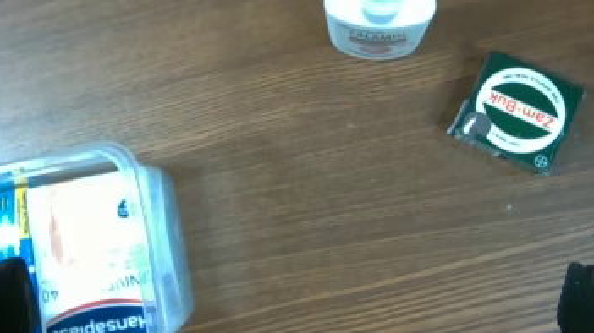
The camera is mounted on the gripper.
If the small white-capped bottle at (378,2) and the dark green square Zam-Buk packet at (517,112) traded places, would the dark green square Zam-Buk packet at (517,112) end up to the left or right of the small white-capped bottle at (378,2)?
left

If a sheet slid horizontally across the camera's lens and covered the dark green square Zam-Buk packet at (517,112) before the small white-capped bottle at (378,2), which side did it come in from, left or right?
right

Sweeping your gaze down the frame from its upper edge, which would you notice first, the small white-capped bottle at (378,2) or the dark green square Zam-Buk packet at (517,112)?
the small white-capped bottle

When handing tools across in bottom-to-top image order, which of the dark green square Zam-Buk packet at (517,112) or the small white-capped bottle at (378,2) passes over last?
the small white-capped bottle

